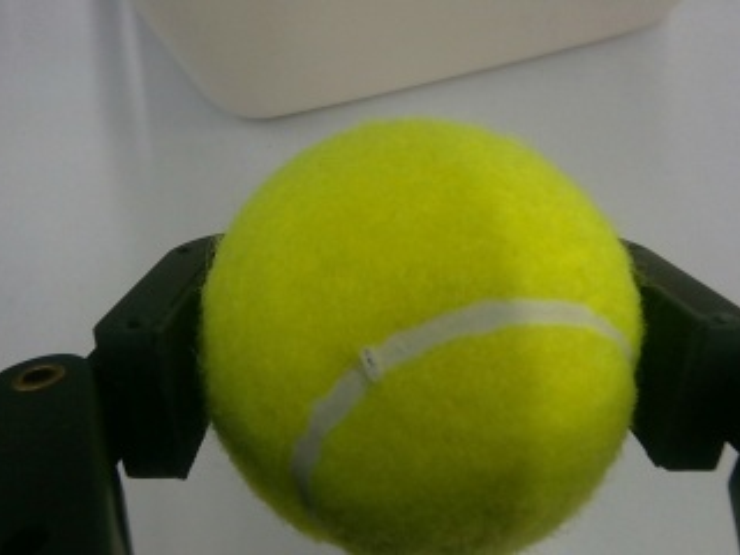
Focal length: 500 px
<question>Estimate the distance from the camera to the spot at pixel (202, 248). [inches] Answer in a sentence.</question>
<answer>It's 3.9 inches away.</answer>
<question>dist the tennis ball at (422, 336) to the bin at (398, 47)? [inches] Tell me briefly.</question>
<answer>~7.3 inches</answer>
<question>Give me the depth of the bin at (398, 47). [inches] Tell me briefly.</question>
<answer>Approximately 8.4 inches.</answer>
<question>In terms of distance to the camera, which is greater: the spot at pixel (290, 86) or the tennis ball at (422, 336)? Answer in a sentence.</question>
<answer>The spot at pixel (290, 86) sits farther back.</answer>
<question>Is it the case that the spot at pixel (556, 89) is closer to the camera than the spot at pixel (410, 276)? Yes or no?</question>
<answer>No</answer>
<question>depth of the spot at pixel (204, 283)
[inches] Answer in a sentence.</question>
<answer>The depth is 3.4 inches.</answer>
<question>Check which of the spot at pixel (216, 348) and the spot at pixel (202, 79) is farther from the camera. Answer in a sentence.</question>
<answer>That would be the spot at pixel (202, 79).</answer>
